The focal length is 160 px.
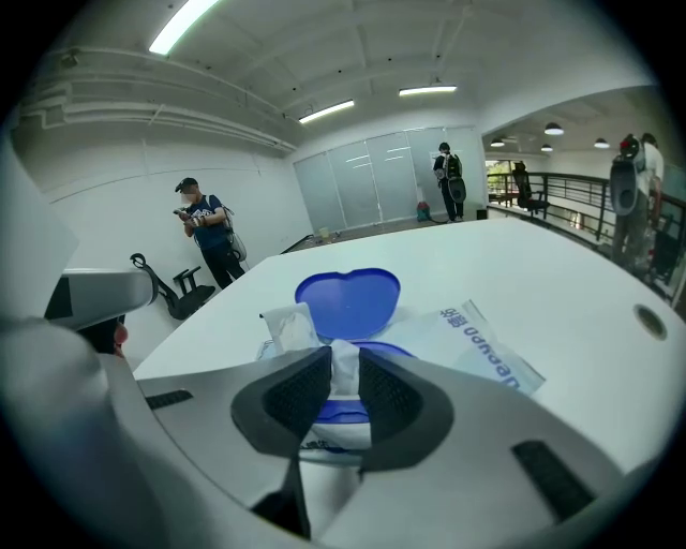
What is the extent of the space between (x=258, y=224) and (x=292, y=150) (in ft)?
8.788

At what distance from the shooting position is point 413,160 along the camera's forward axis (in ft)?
11.731

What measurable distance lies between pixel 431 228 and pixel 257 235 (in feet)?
11.486

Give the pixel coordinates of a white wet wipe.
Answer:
[345, 362]

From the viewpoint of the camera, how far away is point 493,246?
26.4cm

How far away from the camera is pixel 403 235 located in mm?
447

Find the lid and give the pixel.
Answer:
[347, 300]

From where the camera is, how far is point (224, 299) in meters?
0.337

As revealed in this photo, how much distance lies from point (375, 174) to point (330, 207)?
5.218ft

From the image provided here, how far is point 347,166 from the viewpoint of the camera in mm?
4004

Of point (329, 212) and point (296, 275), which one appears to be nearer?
point (296, 275)

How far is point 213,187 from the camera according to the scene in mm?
2190

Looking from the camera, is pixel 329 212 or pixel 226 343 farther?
pixel 329 212

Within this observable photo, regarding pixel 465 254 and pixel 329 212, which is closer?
pixel 465 254

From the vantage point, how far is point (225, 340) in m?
0.210

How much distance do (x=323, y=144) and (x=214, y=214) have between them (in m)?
3.925

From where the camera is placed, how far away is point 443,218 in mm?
3548

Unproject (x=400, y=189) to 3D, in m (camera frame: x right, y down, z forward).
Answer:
(1.495, -2.241, 3.999)

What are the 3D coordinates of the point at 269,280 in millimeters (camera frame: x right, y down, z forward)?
(-189, 21, 384)
